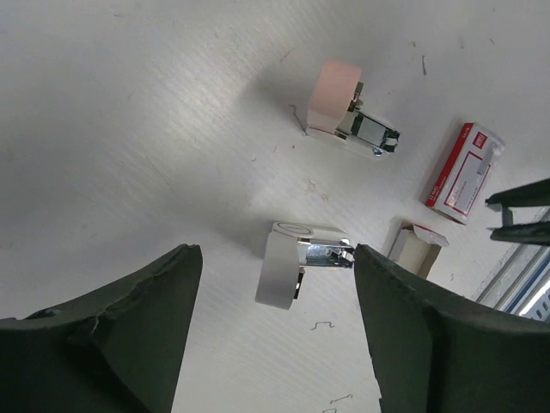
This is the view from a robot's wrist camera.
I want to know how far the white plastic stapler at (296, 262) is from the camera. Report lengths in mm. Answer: 144 mm from the camera.
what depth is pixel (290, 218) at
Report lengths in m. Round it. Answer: That's 0.21 m.
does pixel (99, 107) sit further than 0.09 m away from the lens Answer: Yes
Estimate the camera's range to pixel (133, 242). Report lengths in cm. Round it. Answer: Around 18 cm.
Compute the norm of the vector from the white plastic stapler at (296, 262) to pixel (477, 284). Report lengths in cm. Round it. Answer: Somewhere around 24 cm.
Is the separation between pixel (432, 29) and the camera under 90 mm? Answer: No
